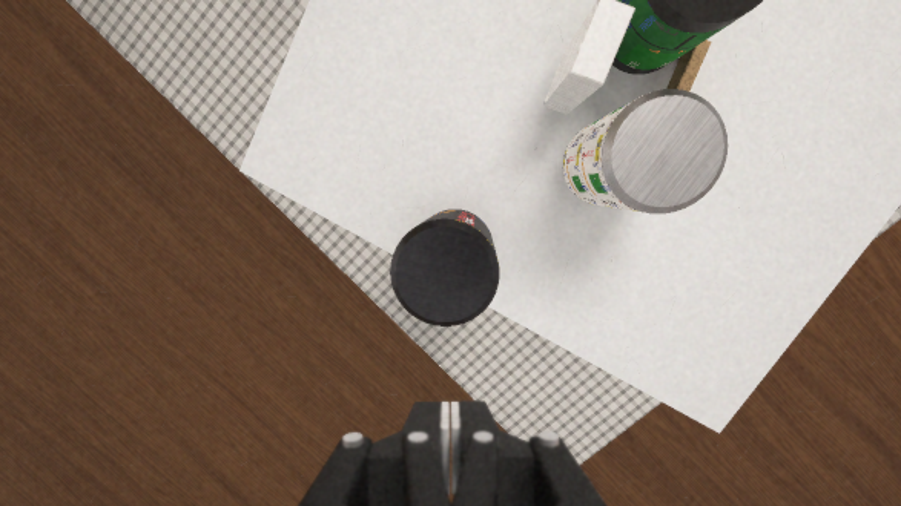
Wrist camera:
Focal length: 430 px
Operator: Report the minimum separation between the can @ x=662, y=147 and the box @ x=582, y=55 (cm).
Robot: 1.7 centimetres
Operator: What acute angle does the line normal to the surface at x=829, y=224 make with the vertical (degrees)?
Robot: 0°
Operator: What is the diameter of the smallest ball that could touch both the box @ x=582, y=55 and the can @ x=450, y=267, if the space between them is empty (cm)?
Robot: 10.1 centimetres
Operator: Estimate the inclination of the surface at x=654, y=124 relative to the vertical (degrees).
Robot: 90°
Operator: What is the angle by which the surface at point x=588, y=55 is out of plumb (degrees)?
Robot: 89°
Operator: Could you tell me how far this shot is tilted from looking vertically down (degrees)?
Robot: 9°
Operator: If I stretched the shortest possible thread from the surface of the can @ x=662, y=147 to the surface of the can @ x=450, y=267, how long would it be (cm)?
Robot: 7.3 centimetres
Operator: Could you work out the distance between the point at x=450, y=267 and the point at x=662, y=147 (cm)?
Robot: 13.2 centimetres
